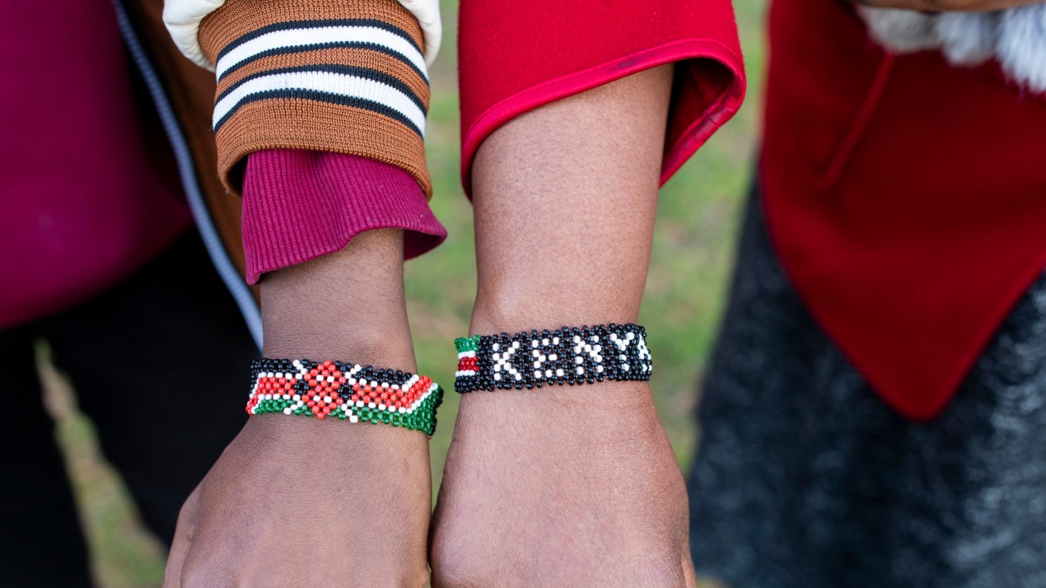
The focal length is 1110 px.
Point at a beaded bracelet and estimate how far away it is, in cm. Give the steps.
Location: (345, 393)
Endpoints: (249, 380), (438, 403)
Size in pixels = sqrt((438 - 249)^2 + (403 - 380)^2) = 190 px
Actual size ≈ 6.3 cm
Distance = focal length * actual size / size in pixels = 1110 * 6.3 / 190 = 36.8 cm
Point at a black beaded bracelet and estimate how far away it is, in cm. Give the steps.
Location: (552, 357)
Endpoints: (459, 365), (648, 350)
Size in pixels = sqrt((648 - 459)^2 + (365 - 350)^2) = 190 px
Actual size ≈ 6.5 cm
Distance = focal length * actual size / size in pixels = 1110 * 6.5 / 190 = 38.0 cm
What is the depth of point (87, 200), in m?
0.483
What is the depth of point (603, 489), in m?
0.369
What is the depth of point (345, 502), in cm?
36.4
